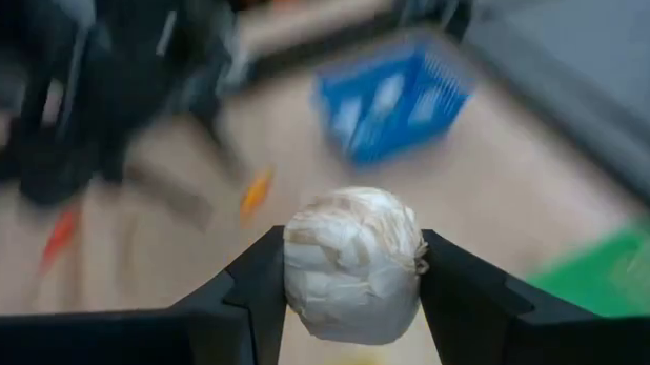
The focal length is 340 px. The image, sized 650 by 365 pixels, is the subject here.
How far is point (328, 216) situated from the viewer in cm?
9.9

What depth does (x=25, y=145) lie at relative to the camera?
0.679 feet

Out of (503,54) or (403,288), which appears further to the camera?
(503,54)

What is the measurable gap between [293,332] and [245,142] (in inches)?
9.22

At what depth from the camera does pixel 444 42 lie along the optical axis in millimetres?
497

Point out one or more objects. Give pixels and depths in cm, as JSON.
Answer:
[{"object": "blue basket", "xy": [392, 94], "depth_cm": 43.5}]

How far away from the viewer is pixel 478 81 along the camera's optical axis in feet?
1.465

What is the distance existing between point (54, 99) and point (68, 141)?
2.6cm

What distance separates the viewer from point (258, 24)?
55.7cm

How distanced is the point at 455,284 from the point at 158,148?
0.437 meters

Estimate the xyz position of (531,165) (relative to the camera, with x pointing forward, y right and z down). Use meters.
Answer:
(0.368, 0.224, -0.018)

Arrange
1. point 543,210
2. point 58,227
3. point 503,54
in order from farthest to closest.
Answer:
point 503,54, point 58,227, point 543,210

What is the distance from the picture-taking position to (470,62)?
1.538ft

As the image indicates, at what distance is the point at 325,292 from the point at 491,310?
0.040 m

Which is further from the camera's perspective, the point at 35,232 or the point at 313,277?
the point at 35,232

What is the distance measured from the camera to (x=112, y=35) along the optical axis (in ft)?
0.592

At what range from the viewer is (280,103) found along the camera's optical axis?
0.460 m

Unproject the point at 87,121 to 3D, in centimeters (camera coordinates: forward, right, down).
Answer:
(20.9, -14.6, -3.7)
